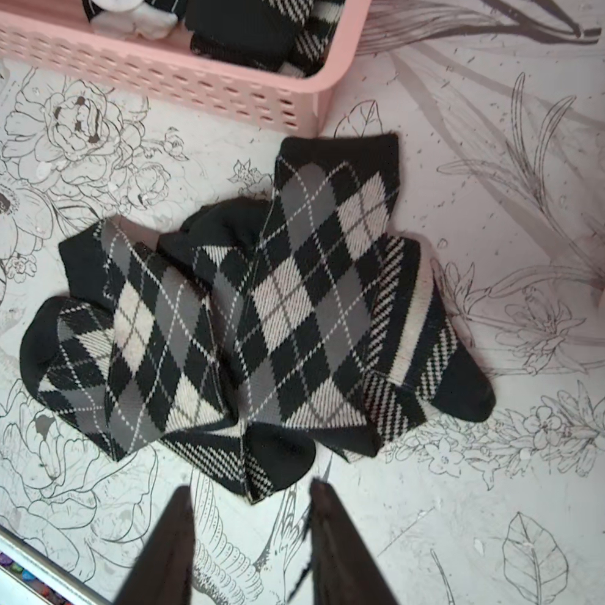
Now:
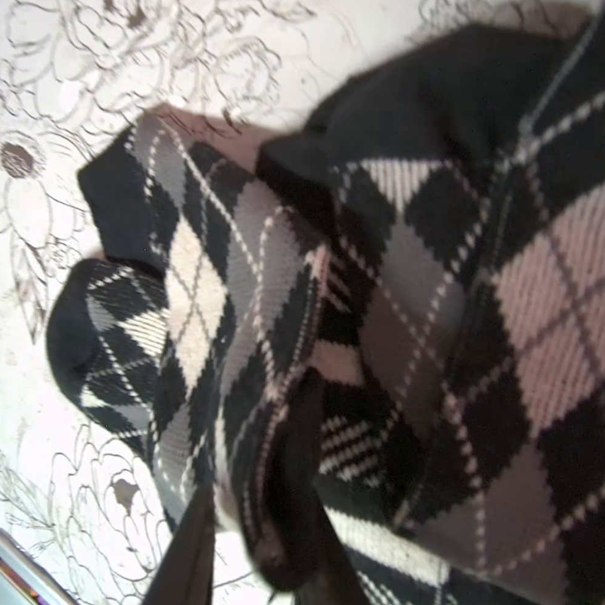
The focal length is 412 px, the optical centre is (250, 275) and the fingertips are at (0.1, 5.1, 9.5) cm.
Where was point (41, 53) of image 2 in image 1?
[28, 142]
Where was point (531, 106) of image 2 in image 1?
[261, 228]
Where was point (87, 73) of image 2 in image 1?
[58, 160]
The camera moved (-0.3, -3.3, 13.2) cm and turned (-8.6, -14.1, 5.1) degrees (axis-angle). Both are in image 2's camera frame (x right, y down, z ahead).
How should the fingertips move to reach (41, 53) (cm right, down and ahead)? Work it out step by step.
Match in image 1: (28, 142)
Lens distortion: small
With the camera's turn undone = (28, 142) rotated by (8.6, 14.1, -5.1) degrees = (125, 102)
Disparity in x = 125 − 41 = 84 px
Pixels from centre = 125 − 250 = -125 px
Depth = (focal length × move right − pixels from centre × move ahead) ÷ disparity = (412 × (-0.3) − (-125) × 13.2) ÷ 84 = (-123.6 − (-1650)) ÷ 84 = 1526.4 ÷ 84 = 18.2 cm
Right of the camera ≈ -9.2 cm
Down from the camera ≈ -9.1 cm
Offset = (right, down, depth) − fingertips = (-9.2, -9.1, 18.2) − (0.1, 5.1, 9.5) = (-9.3, -14.2, 8.7) cm
Is that point where the fingertips would close? no
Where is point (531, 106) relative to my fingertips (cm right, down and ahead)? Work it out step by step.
Match in image 1: (261, 228)
Lens distortion: small
With the camera's turn undone = (261, 228) rotated by (8.6, 14.1, -5.1) degrees = (360, 155)
Disparity in x = 360 − 531 = -171 px
Pixels from centre = 360 − 250 = 110 px
Depth = (focal length × move right − pixels from centre × move ahead) ÷ disparity = (412 × (-0.3) − 110 × 13.2) ÷ (-171) = (-123.6 − 1452) ÷ (-171) = -1575.6 ÷ (-171) = 9.2 cm
Right of the camera ≈ 6.3 cm
Down from the camera ≈ -3.5 cm
Offset = (right, down, depth) − fingertips = (6.3, -3.5, 9.2) − (0.1, 5.1, 9.5) = (6.2, -8.6, -0.3) cm
Is that point where the fingertips would close? no
